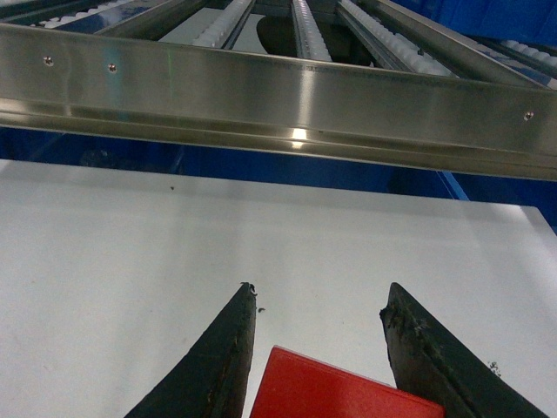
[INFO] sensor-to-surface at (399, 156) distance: 38.7 cm
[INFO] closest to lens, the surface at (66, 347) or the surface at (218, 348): The surface at (218, 348)
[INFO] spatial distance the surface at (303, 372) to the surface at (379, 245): 36.1 cm
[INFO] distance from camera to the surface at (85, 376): 27.8 cm
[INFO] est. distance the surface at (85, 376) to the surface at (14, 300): 10.9 cm
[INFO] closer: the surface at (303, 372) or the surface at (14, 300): The surface at (303, 372)
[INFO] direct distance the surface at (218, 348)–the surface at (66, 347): 29.2 cm
